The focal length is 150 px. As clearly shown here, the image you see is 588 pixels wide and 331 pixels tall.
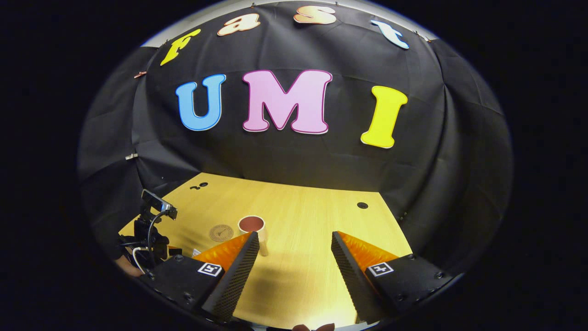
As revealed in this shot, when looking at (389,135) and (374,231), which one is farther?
(389,135)

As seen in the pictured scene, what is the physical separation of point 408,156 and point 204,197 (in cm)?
102.0

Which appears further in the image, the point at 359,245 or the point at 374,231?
the point at 374,231

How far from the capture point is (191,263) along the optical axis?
2.44 inches

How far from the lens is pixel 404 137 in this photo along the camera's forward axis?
0.524 m

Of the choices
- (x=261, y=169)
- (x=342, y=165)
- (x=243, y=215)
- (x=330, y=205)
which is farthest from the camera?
(x=261, y=169)

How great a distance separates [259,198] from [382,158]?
605 mm

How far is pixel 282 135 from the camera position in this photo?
61.1cm

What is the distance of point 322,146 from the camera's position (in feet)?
2.039

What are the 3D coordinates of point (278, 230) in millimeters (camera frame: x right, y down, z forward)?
(-52, 225, 453)

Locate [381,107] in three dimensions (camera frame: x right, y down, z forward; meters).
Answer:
(0.363, -0.293, 0.482)

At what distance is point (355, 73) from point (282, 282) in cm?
80.9

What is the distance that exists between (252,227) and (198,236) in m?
0.229

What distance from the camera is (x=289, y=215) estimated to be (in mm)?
532

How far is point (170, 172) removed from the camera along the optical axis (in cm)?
77.4

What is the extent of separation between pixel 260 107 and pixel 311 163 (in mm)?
362

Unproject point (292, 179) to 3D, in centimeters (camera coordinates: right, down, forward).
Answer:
(-0.5, 5.1, 75.0)

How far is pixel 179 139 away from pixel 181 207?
0.446 metres

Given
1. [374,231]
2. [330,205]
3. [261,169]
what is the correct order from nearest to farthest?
[374,231] → [330,205] → [261,169]

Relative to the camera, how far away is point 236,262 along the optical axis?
0.082m

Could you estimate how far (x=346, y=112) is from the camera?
527mm

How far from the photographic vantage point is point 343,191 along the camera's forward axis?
70.9 centimetres

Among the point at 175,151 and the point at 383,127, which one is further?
the point at 175,151
